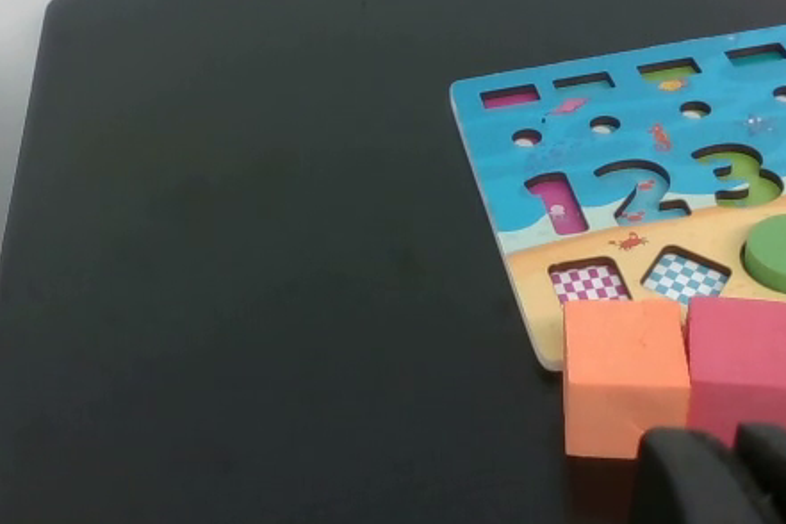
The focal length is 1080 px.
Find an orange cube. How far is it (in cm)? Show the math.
Pixel: (626, 360)
Edge pixels: (627, 302), (627, 457)
Size in pixels = 457 − 302 = 155 px
True size ≈ 4.7 cm
Depth = focal length × true size / size in pixels = 1080 × 4.7 / 155 = 32.7 cm
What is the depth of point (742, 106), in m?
0.457
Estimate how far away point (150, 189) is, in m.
0.464
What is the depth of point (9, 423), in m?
0.370
